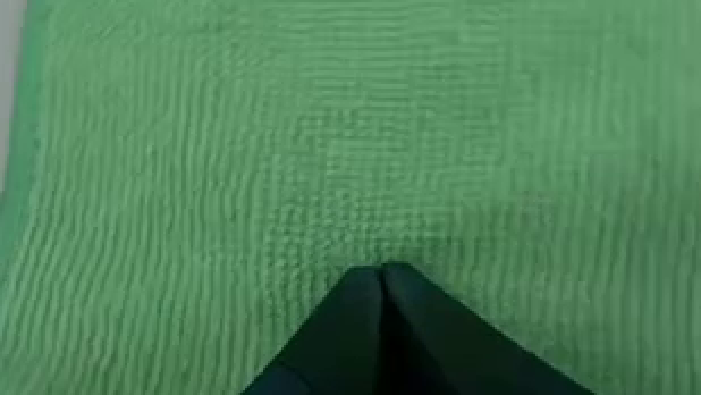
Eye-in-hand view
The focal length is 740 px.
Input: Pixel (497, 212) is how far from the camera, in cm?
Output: 10.6
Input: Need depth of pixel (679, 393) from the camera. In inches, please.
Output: 4.0
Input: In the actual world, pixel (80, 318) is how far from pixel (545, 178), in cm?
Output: 7.2
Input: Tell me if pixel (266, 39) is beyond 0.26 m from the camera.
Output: Nope
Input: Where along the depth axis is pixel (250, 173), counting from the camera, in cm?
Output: 11.2
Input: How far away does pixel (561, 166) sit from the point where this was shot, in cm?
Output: 10.6
